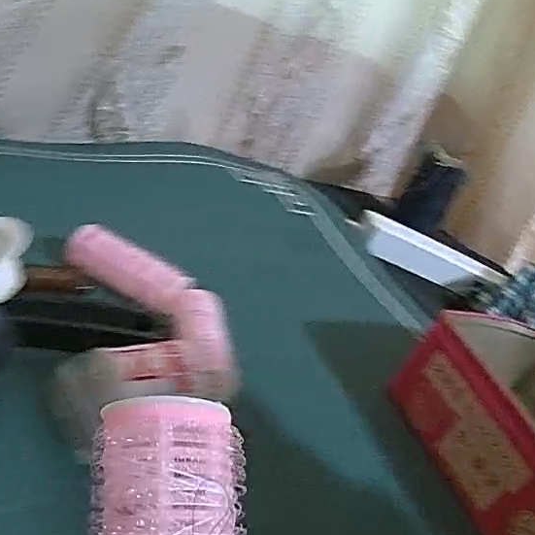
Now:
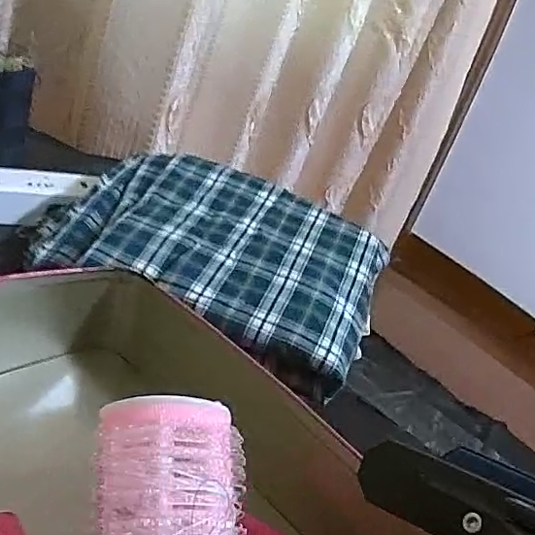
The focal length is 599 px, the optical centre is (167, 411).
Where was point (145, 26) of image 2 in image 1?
[531, 161]
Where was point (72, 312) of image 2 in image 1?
[525, 359]
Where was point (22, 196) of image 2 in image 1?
[452, 266]
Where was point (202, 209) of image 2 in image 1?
out of view
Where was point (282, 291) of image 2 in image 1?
out of view
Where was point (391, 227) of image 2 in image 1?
out of view
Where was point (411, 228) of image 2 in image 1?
out of view
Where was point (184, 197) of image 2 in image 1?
out of view
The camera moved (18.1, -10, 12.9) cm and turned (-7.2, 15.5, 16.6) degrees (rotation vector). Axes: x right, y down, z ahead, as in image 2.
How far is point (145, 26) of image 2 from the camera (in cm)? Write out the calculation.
Match in image 1: (531, 161)
Lens distortion: too large to triangulate
Estimated depth ≈ 47.1 cm
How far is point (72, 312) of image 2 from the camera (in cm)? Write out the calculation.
Match in image 1: (525, 359)
Lens distortion: too large to triangulate
Estimated depth ≈ 31.2 cm
